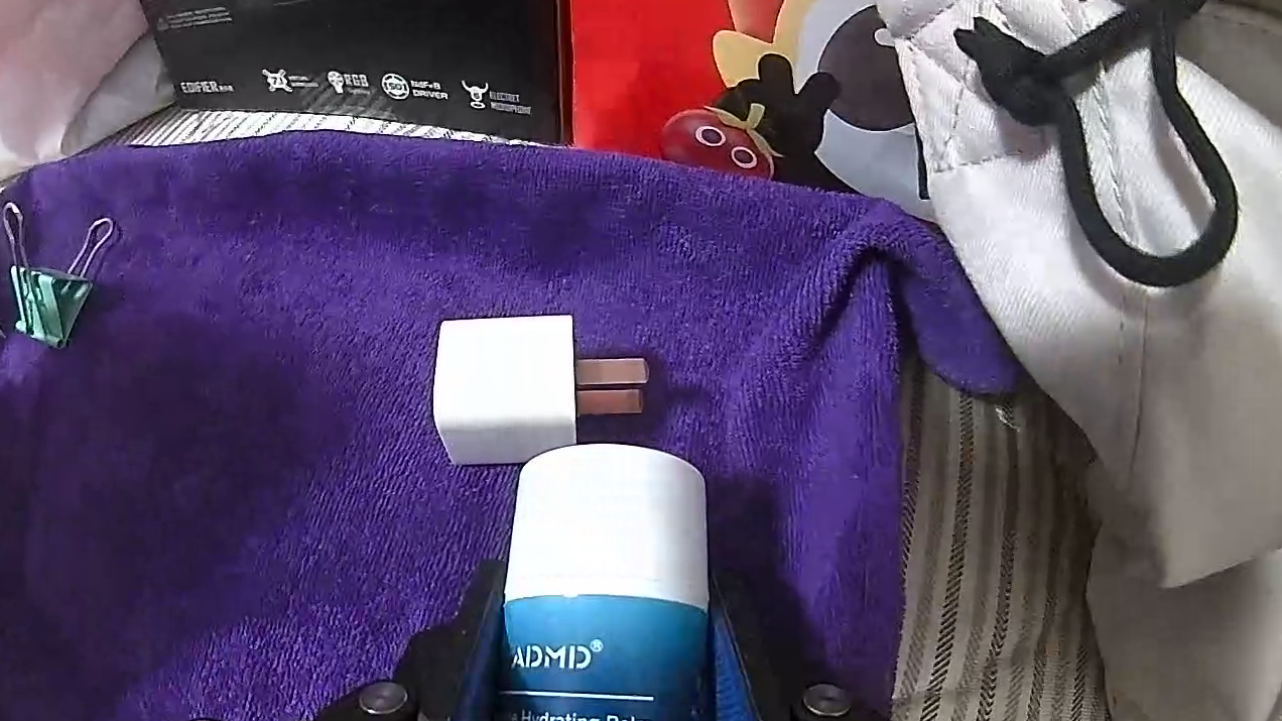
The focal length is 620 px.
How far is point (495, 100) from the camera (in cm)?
19.2
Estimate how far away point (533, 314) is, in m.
0.158
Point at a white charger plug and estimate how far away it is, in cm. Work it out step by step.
Location: (505, 389)
Opposite edges: (433, 392), (641, 386)
Apparent size = sqrt((641 - 433)**2 + (392 - 386)**2) = 208 px
Real size ~ 4.3 cm
Distance from the camera = focal length * real size / apparent size = 620 * 4.3 / 208 = 12.8 cm
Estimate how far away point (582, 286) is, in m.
0.158
